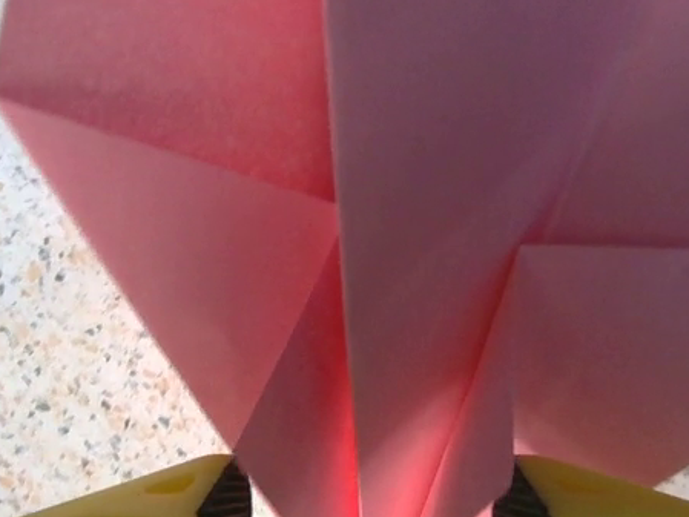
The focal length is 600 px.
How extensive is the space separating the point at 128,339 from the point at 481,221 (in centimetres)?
9.2

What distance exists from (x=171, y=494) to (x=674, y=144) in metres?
0.083

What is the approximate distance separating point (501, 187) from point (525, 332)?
0.024 m

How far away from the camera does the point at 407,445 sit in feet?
0.302

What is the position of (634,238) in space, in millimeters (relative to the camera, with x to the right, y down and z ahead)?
(42, -3, 86)

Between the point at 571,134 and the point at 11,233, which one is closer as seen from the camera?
the point at 571,134

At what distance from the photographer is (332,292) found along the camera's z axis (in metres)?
0.080

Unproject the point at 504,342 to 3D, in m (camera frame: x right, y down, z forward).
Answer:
(0.023, 0.012, 0.085)

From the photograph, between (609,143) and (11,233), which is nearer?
(609,143)

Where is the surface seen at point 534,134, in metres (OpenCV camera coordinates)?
(0.025, -0.016, 0.078)

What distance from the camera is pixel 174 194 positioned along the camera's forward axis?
0.080 m

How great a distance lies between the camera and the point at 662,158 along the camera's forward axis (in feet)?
0.275

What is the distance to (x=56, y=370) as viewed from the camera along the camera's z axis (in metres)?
0.149

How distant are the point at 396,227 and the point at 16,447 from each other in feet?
0.461

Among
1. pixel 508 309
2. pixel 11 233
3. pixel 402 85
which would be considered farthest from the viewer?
pixel 11 233

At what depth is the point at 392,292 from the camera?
0.078m

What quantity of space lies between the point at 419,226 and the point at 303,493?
4.6 cm

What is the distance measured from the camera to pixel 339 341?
82 mm

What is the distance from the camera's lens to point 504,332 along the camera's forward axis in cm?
8.6

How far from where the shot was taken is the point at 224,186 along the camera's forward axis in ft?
0.258

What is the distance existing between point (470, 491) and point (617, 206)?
1.84 inches

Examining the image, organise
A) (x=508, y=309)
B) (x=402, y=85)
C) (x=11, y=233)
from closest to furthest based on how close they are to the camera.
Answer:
1. (x=402, y=85)
2. (x=508, y=309)
3. (x=11, y=233)
